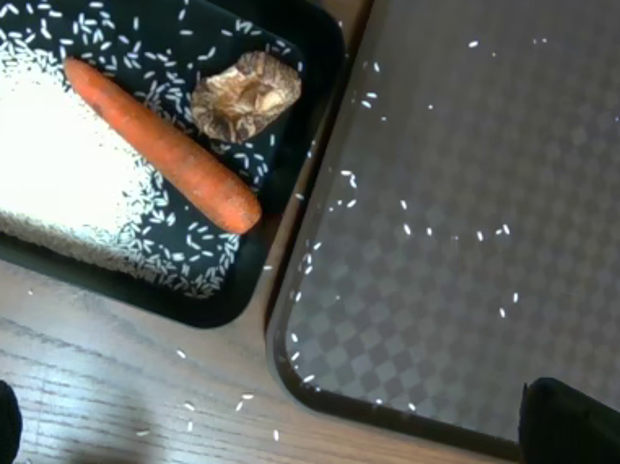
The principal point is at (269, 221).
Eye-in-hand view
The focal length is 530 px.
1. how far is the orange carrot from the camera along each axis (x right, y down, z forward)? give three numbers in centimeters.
(-3.3, -1.9, 28.9)
